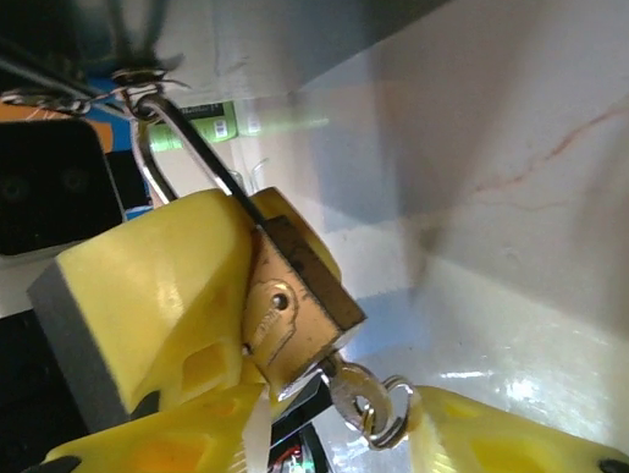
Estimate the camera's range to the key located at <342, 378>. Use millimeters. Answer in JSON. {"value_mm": 100}
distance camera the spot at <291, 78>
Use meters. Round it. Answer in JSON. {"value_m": 0.17}
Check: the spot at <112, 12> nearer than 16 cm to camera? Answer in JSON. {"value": true}
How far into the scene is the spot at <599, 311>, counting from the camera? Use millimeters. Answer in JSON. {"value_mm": 62}
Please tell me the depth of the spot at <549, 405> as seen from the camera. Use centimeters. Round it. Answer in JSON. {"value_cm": 8}
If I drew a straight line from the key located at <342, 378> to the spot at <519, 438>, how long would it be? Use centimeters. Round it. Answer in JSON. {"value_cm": 4}
